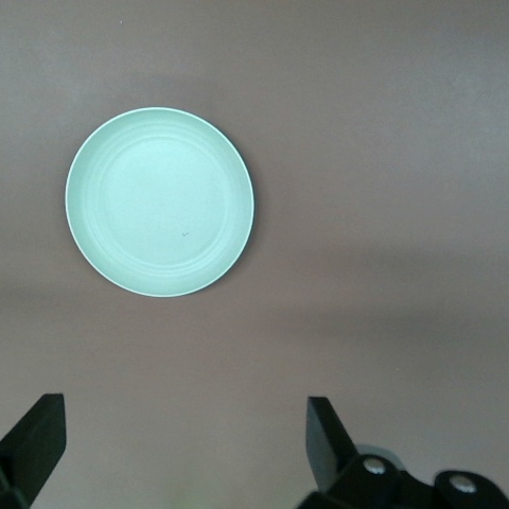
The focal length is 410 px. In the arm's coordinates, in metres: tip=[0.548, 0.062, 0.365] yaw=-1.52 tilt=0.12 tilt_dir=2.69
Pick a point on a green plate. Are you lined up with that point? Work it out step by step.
Green plate: at (159, 203)
Spot straight below the gripper: (221, 242)
Gap right in the picture ≈ -0.076 m
Gap up in the picture ≈ 0.050 m
Picture right, in the arm's axes = (cos(yaw), sin(yaw)) = (cos(-1.52), sin(-1.52)) = (0.051, -0.999)
Picture up, in the arm's axes = (-sin(yaw), cos(yaw)) = (0.999, 0.051)
Move = gap right × picture right + gap up × picture up = -0.076 × (0.051, -0.999) + 0.050 × (0.999, 0.051) = (0.046, 0.078) m
Goal = tip + move = (0.548, 0.062) + (0.046, 0.078) = (0.594, 0.140) m
Length of the move = √(0.046² + 0.078²) = 0.091 m
Lined up (within 0.02 m)? 0.091 ≥ 0.02, so no
